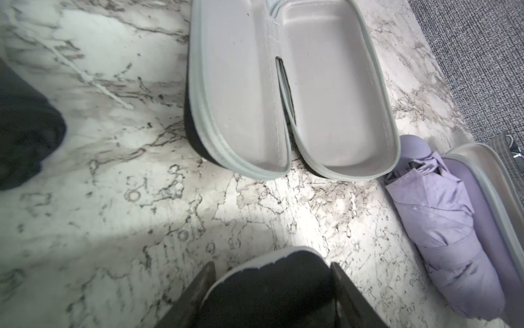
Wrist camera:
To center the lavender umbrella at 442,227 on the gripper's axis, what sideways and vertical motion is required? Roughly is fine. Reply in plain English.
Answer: Aligning the claw with the lavender umbrella at 442,227 in the tool frame takes 16 cm right and 3 cm down.
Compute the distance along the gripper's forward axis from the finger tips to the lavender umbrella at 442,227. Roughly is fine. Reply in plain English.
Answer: Estimated 6 cm.
